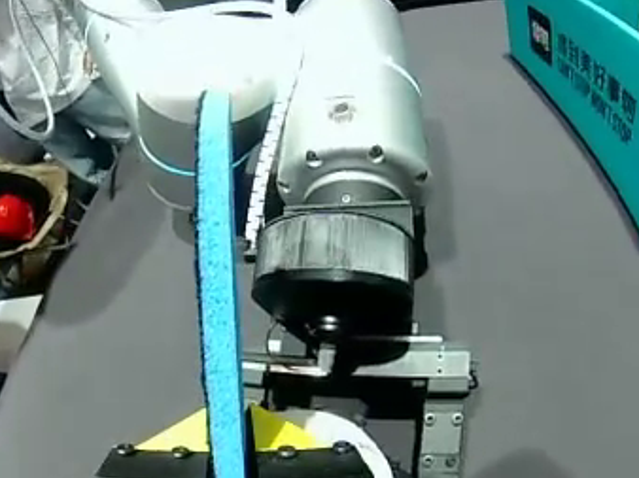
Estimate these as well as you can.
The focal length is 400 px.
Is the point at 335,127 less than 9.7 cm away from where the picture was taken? No.
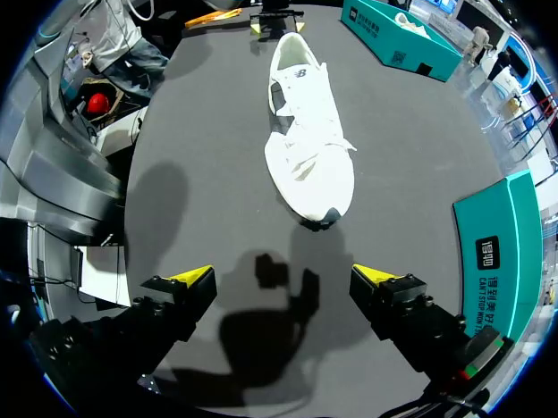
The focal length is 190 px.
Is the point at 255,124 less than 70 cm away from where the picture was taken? Yes.
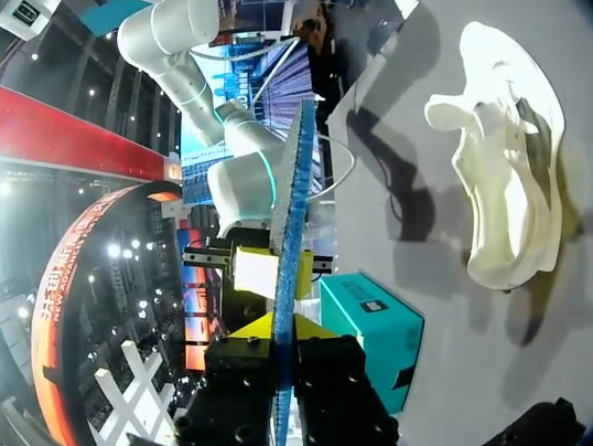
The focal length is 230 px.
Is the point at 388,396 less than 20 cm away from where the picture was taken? No.
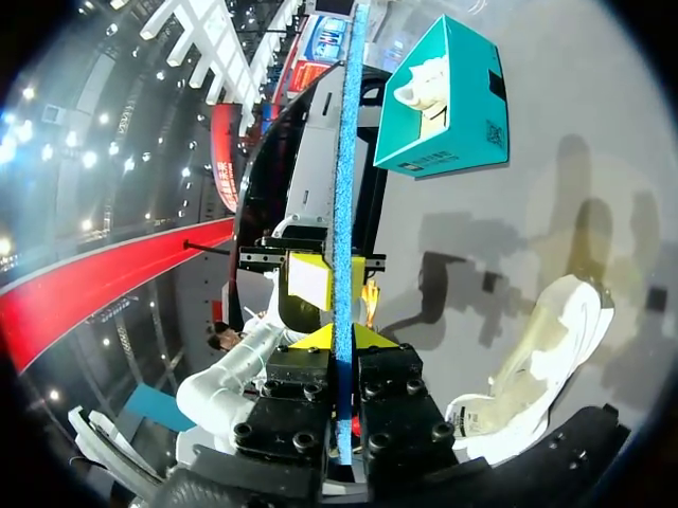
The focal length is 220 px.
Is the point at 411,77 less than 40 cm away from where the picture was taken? No.
